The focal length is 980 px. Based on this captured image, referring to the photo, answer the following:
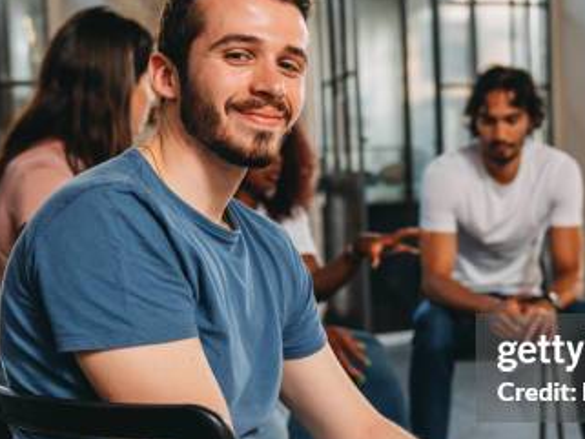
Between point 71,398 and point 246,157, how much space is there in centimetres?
38

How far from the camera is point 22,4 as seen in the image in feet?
17.2

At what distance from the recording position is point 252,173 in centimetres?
282

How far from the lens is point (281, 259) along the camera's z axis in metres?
1.43

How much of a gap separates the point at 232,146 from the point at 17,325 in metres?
0.35

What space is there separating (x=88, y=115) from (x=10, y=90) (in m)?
3.04

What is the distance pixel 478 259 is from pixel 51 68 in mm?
1548

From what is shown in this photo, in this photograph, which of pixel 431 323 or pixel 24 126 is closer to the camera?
pixel 24 126

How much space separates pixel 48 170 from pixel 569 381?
171 cm

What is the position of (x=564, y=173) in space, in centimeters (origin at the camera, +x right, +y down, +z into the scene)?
(90, -15, 318)

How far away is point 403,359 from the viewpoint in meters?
5.35

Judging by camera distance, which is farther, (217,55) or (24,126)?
(24,126)

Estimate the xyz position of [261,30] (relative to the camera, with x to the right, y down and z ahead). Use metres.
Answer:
(-0.04, -0.25, 1.31)

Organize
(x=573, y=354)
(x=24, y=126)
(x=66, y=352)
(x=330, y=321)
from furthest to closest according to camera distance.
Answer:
(x=330, y=321) > (x=573, y=354) > (x=24, y=126) > (x=66, y=352)

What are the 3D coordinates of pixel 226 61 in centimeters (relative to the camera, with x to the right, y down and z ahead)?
(-8, -21, 130)

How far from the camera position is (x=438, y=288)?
10.0 ft

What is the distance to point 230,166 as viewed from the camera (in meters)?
1.32

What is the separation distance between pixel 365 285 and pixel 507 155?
2151 millimetres

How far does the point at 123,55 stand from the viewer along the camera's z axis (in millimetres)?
2395

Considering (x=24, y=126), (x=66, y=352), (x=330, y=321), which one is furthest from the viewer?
(x=330, y=321)

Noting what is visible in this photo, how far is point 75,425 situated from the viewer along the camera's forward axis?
3.48ft

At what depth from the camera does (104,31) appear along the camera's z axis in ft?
7.89
